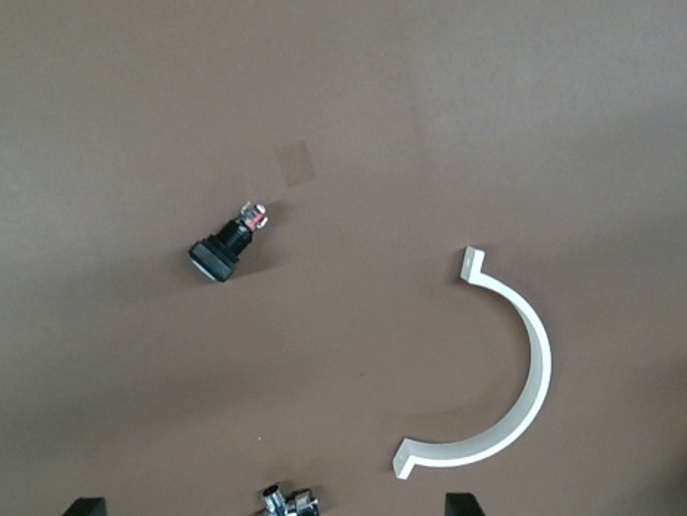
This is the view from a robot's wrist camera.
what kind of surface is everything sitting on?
Everything is on a plain, flat brown surface.
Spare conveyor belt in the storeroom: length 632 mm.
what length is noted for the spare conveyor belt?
The spare conveyor belt is noted as 632 mm long.
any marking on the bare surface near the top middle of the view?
A faint darker rectangular patch
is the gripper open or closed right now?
It's open, with the two dark fingertips well apart at the bottom edge.
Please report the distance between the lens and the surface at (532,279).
~460 mm.
